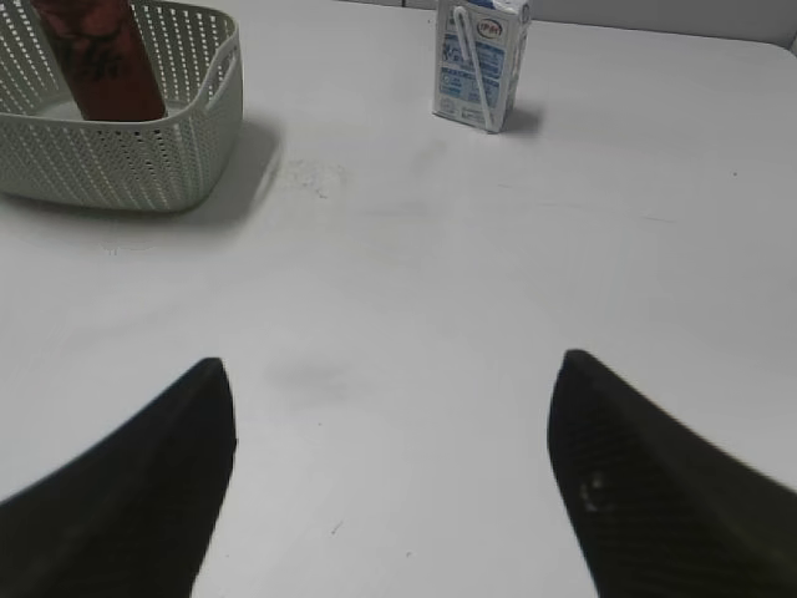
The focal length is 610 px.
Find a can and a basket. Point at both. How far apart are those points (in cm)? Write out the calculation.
Can: at (107, 61), depth ≈ 38.7 cm
Basket: at (137, 155), depth ≈ 35.8 cm
Offset across the image ≈ 7.1 cm
Depth offset = 38.7 - 35.8 = 2.9 cm
Total distance = sqrt(offset across the image^2 + depth offset^2) = sqrt(7.1^2 + 2.9^2) = 7.7 cm
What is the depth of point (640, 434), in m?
0.088
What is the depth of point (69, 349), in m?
0.368
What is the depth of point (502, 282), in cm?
40.2
